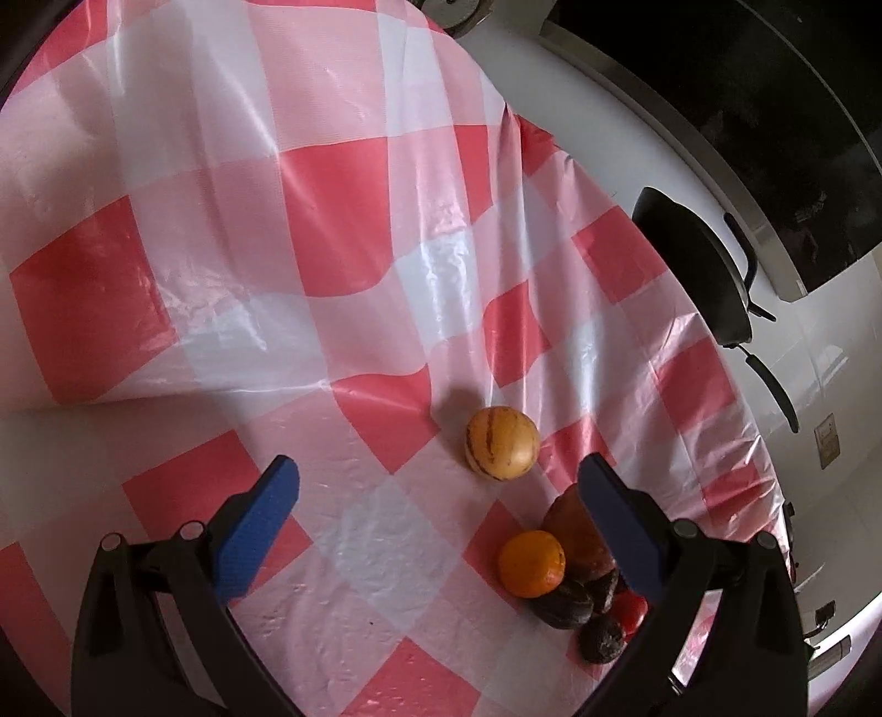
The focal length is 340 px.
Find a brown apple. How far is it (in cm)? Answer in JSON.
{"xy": [568, 521], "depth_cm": 17.6}
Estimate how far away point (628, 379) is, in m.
0.216
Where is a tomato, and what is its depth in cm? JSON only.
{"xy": [629, 608], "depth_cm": 17.5}
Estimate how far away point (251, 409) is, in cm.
12.7
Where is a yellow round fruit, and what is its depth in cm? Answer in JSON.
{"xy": [500, 437], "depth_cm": 18.3}
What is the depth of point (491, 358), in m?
0.223
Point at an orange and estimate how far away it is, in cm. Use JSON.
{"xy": [531, 563], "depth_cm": 14.9}
